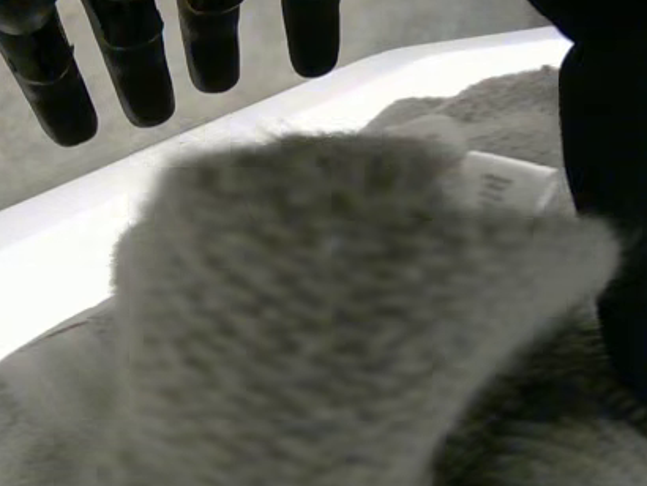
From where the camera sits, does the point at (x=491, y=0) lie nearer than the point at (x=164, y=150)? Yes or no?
No
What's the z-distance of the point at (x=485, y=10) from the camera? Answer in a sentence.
I'd estimate 107.7 centimeters.
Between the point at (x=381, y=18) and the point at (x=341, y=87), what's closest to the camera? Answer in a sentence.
The closer one is the point at (x=341, y=87).
